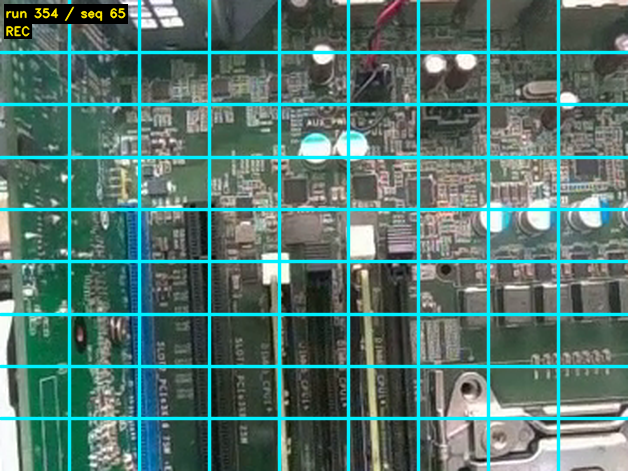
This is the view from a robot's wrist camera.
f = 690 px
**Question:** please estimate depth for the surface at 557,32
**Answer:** roughly 17.7cm

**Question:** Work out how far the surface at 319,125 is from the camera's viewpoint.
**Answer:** roughly 18.8cm

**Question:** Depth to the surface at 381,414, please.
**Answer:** roughly 17.3cm

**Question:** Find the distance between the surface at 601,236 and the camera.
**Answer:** roughly 18.4cm

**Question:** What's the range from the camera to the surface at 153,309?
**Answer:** roughly 18.1cm

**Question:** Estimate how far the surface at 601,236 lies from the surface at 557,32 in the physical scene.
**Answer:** roughly 5.5cm

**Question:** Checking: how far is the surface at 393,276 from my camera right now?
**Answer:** roughly 17.6cm

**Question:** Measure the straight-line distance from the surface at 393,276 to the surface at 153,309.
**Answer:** roughly 6.4cm

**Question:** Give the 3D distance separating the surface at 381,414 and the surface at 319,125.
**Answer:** roughly 7.8cm

